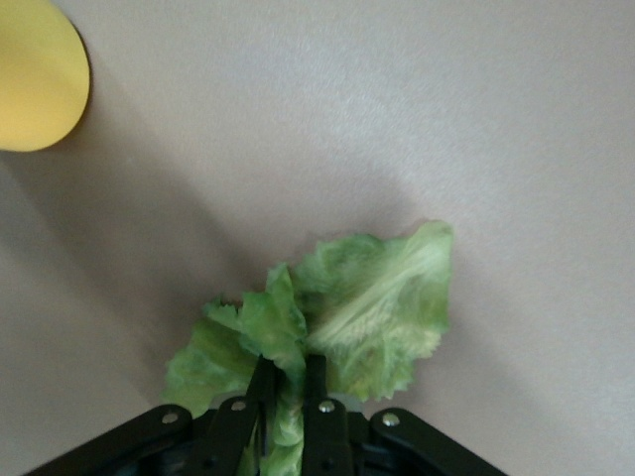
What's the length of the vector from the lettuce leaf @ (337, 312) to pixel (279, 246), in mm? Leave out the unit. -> 36
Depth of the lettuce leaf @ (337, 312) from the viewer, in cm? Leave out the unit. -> 15.1
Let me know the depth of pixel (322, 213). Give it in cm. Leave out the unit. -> 15.5
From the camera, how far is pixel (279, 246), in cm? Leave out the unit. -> 15.8
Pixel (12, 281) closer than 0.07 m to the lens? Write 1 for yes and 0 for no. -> 0
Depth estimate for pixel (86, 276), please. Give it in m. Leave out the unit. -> 0.168
